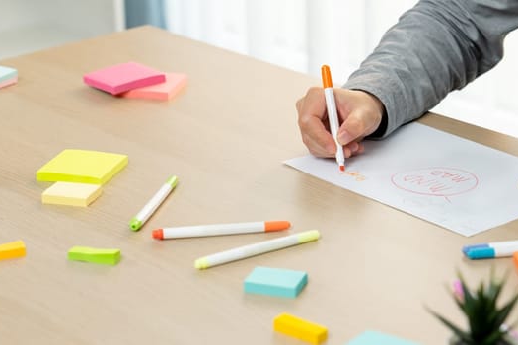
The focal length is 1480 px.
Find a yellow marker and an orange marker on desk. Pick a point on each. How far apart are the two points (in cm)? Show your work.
Yellow marker: at (256, 248), depth: about 136.3 cm
Orange marker on desk: at (219, 229), depth: about 139.8 cm
Gap in the image plane: about 3.9 cm
Depth gap = 139.8 - 136.3 = 3.5 cm
Distance = sqrt(gap in the image plane^2 + depth gap^2) = sqrt(3.9^2 + 3.5^2) = 5.2 cm
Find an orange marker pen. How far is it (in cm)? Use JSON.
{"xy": [333, 115], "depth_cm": 159.6}
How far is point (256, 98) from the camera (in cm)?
177.8
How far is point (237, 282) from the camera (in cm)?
131.9
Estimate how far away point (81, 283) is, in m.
1.318
